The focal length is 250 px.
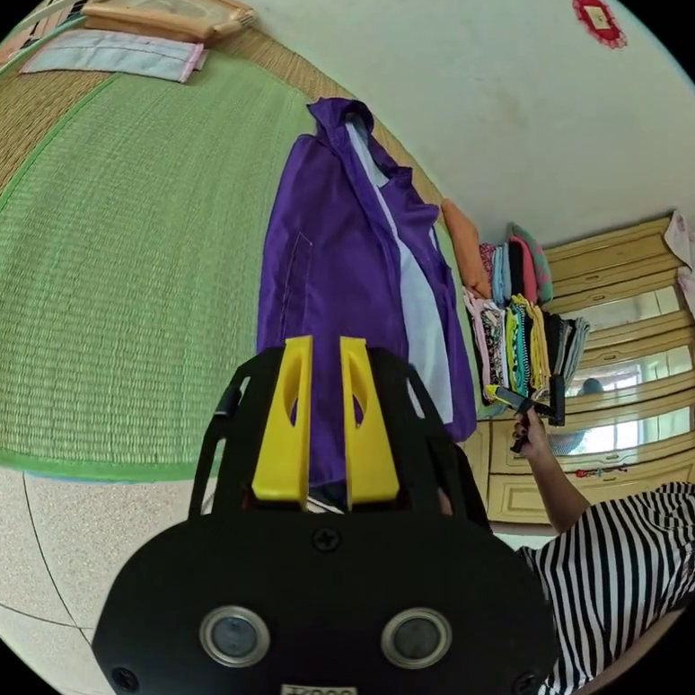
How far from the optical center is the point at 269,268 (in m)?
0.26

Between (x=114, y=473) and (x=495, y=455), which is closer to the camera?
(x=114, y=473)

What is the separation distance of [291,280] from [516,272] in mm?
1430

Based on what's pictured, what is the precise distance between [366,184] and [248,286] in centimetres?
31.2

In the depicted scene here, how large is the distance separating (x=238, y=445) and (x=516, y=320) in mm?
1086

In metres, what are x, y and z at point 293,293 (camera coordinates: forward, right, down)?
(0.278, -0.061, -0.062)

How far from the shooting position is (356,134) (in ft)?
1.48

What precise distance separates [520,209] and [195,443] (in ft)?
5.71

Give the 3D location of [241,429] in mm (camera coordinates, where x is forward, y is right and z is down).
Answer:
(75, -34, 27)

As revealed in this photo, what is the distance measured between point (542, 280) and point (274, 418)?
1.57 meters

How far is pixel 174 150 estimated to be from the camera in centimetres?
19.1

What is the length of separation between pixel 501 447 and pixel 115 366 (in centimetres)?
206.0

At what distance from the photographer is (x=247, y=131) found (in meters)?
0.27

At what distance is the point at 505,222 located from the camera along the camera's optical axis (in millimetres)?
1273

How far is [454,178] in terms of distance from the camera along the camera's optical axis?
101.4cm

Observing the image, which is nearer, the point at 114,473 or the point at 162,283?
the point at 114,473

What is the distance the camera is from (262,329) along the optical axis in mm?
244

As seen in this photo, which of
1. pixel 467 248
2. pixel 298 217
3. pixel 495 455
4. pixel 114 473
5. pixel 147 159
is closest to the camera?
pixel 114 473

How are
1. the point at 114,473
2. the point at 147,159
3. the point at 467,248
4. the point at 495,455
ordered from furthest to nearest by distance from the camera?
the point at 495,455, the point at 467,248, the point at 147,159, the point at 114,473

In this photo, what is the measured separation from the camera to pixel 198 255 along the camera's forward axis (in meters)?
0.21

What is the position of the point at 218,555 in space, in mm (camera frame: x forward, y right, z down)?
(40, -28, 46)

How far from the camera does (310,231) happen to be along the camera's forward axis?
0.32m

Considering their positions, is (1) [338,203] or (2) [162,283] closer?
(2) [162,283]
